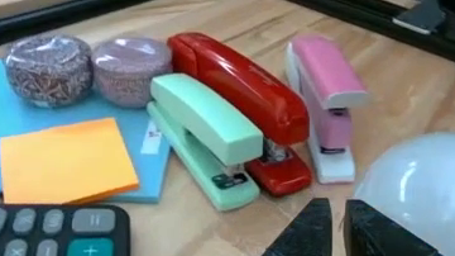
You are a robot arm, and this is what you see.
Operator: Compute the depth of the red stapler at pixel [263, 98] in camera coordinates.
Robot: 275 mm
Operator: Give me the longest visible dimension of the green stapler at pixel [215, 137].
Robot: 113 mm
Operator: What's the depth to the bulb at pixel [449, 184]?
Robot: 116 mm
